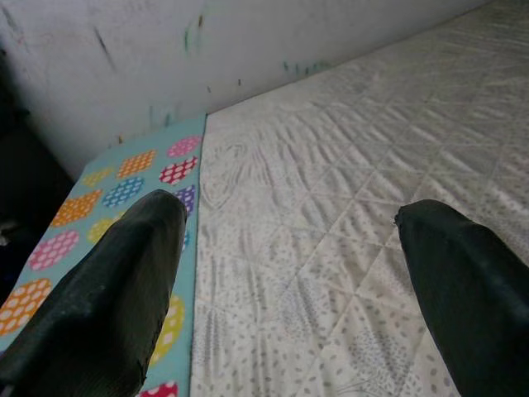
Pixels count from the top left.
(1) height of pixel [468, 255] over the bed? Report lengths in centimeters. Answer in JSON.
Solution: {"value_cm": 34.3}
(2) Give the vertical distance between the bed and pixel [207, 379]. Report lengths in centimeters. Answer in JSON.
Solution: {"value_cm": 0.0}
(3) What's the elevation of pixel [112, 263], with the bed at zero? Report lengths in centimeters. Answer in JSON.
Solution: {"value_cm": 37.0}
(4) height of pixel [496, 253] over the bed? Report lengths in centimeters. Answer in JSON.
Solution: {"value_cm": 34.4}
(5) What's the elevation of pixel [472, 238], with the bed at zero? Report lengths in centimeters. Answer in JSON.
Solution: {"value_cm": 34.4}
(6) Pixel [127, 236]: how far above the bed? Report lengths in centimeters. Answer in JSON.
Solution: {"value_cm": 37.0}
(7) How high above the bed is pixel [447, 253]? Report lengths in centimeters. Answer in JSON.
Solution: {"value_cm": 33.9}
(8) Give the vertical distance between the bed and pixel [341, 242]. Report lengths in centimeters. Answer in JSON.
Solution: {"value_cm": 0.0}
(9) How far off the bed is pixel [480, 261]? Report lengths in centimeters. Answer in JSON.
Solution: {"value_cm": 34.4}
